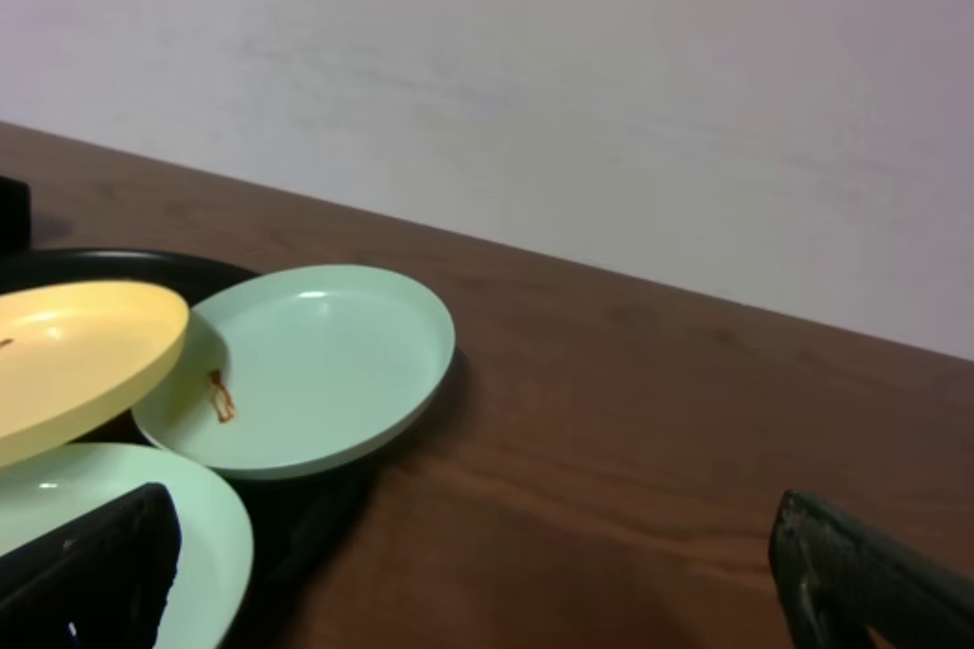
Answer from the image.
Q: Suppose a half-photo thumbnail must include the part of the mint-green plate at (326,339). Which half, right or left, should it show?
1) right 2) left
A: 2
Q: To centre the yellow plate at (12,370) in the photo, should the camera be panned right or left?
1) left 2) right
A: 1
